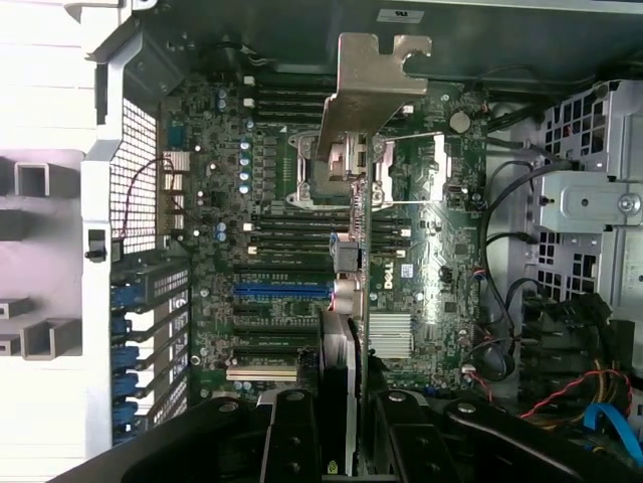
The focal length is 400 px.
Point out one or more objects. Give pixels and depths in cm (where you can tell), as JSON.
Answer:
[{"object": "gpu", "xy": [344, 332]}, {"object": "processor socket", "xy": [352, 166], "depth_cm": 13.8}, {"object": "motherboard", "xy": [201, 131], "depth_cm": 37.5}]

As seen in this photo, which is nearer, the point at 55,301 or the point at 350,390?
the point at 350,390

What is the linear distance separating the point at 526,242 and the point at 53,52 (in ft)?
1.673

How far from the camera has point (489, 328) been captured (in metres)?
0.396

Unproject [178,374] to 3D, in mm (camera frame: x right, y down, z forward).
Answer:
(-129, 116, 356)

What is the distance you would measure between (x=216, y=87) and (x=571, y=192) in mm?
322

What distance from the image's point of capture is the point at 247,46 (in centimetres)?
32.6

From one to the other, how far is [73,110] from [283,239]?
0.247 meters

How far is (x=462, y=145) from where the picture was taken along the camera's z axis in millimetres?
384

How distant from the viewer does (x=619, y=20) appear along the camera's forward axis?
25.5 centimetres

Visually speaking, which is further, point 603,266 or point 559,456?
point 603,266

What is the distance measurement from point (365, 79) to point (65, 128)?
0.396 m

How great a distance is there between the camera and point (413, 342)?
388 millimetres

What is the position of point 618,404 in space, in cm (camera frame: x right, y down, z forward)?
(24.0, 12.7, 31.6)

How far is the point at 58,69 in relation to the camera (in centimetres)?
38.6

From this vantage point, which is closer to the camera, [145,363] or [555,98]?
[145,363]

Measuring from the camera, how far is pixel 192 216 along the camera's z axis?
37.5cm

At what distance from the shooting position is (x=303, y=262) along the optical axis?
383 mm
